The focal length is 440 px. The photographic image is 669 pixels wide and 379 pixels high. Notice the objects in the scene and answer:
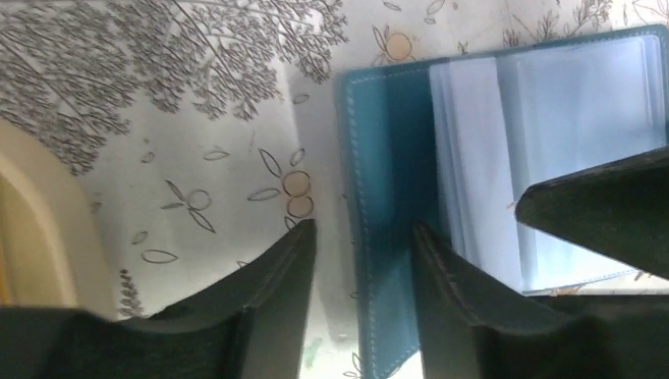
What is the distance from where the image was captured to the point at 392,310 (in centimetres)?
15.8

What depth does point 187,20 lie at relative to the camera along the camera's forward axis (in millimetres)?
133

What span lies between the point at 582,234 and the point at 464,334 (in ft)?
0.27

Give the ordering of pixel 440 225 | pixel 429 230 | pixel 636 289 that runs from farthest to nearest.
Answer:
pixel 636 289 > pixel 440 225 > pixel 429 230

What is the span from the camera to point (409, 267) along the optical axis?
0.15 m

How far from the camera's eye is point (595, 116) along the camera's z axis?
0.524 ft

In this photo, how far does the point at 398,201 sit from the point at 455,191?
2.2 cm

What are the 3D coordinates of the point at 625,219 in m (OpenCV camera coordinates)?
(0.081, 0.008, 0.115)

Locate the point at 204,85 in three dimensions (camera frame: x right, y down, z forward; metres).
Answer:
(-0.040, -0.032, 0.137)

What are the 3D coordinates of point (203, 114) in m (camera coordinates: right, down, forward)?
(-0.040, -0.023, 0.138)

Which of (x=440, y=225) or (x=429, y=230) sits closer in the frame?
(x=429, y=230)

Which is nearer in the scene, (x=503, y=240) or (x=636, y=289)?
(x=503, y=240)

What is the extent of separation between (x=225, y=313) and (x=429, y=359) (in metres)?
0.05

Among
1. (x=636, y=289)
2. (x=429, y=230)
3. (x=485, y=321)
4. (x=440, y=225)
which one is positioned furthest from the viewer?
(x=636, y=289)

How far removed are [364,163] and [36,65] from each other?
0.314 ft

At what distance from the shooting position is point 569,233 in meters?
0.13

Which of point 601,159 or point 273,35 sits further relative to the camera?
point 601,159

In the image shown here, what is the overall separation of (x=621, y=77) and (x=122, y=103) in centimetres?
17.5

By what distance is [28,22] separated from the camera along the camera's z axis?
0.12m

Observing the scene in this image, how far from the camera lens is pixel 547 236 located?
166mm

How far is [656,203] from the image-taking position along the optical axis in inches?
4.25

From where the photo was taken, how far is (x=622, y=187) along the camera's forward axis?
0.363 feet

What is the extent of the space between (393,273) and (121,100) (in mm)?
102
